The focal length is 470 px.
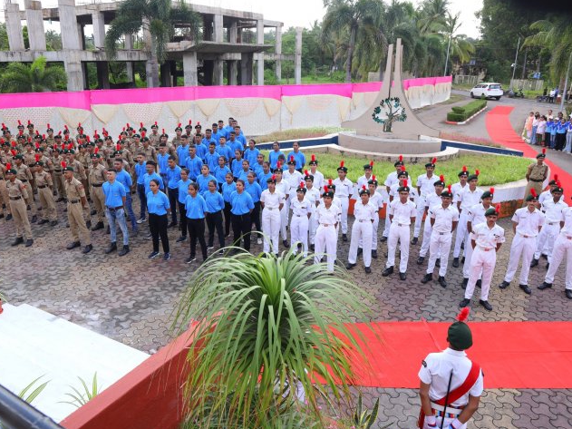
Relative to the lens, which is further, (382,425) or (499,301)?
(499,301)

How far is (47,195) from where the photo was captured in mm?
9889

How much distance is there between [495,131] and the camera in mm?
23995

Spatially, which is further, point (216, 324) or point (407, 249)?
point (407, 249)

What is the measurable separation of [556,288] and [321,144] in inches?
394

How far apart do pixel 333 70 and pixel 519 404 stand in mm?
54311

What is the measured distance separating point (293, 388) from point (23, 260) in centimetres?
714

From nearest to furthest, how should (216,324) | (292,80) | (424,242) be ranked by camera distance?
(216,324)
(424,242)
(292,80)

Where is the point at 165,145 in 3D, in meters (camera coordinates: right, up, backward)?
(-3.10, 1.77, -11.98)

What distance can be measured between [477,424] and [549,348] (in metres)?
1.84

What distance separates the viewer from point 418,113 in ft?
106

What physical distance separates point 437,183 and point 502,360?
325 cm

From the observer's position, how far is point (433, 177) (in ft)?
31.1

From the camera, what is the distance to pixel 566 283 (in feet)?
24.3

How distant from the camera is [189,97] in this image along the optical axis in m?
17.2

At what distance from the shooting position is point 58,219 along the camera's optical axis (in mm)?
10524

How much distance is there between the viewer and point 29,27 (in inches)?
926

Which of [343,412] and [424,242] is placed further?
[424,242]

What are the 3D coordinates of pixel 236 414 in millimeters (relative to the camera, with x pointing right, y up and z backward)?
(-361, -1447, -3376)

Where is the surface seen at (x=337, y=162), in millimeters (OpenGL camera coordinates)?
(1528, 1535, -14040)

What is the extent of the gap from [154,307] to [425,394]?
4.24 m

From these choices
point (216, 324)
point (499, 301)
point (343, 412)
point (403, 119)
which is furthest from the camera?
point (403, 119)

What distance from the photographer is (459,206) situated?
858cm
